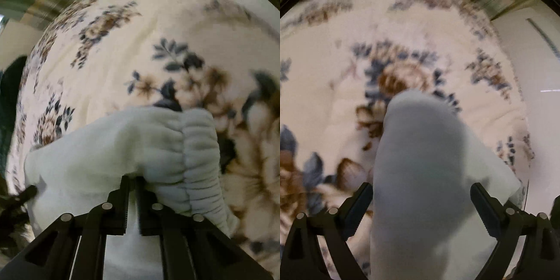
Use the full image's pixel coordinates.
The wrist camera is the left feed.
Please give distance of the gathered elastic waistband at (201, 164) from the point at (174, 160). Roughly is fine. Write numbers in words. two centimetres
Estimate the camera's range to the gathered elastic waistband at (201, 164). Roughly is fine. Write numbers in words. eight centimetres
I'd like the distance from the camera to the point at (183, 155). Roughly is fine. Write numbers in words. nine centimetres
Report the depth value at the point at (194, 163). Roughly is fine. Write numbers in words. nine centimetres
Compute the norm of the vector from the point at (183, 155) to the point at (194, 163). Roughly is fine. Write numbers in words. one centimetre
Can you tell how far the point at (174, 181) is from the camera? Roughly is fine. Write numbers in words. nine centimetres
